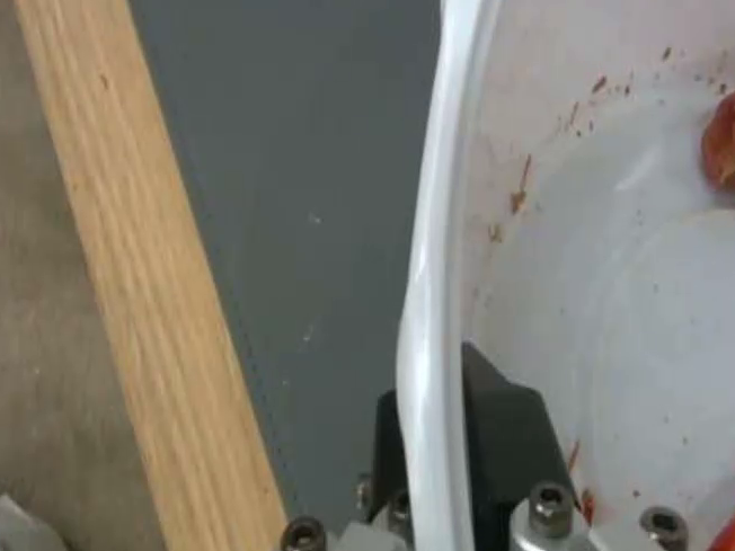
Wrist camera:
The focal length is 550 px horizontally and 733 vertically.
Q: Which is the far one, the surface at [16, 428] or the surface at [202, 256]?
A: The surface at [16, 428]
Q: I want to know how far the surface at [235, 179] is from the camera. I need it in cm.
A: Around 17.5 centimetres
Q: Between the surface at [331, 276] and the surface at [235, 179], what's the distance? I need it in cm.
A: Around 3.9 centimetres
Q: Kindly provide the distance between the surface at [202, 256] and the surface at [339, 230]. I need it in cm.
A: Around 4.3 centimetres
